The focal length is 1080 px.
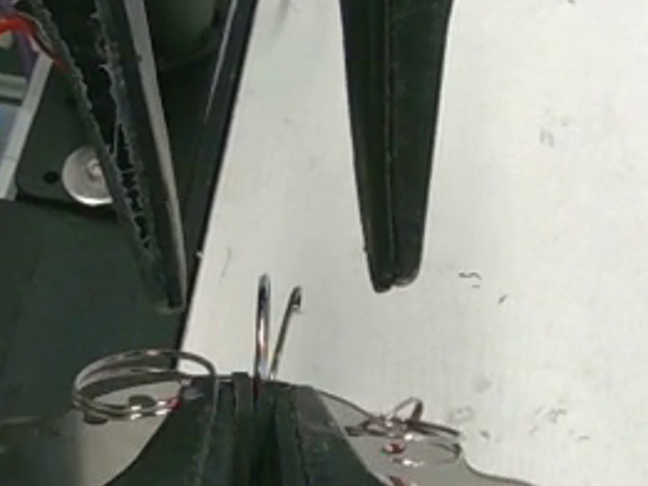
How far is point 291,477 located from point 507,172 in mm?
373

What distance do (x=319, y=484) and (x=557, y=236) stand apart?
1.191 feet

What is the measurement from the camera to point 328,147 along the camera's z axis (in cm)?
46.8

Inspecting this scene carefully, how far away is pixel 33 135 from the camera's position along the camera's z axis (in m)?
0.45

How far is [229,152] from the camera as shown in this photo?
46.3 centimetres

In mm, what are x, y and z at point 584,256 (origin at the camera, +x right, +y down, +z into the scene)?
(107, 6, 452)

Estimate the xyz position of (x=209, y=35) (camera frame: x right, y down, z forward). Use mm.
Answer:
(-50, -90, 472)

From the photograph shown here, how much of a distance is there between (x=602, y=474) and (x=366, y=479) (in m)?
0.32

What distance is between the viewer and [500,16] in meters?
0.52

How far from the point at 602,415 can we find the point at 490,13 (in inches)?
8.09

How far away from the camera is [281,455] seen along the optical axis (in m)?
0.12

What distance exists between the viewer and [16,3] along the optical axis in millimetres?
483

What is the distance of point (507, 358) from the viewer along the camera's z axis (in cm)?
42.3

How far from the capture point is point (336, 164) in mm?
463

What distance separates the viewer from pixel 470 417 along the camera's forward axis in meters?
0.41

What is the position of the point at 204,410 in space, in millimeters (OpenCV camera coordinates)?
(-15, 21, 135)

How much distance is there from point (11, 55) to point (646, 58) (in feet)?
0.96
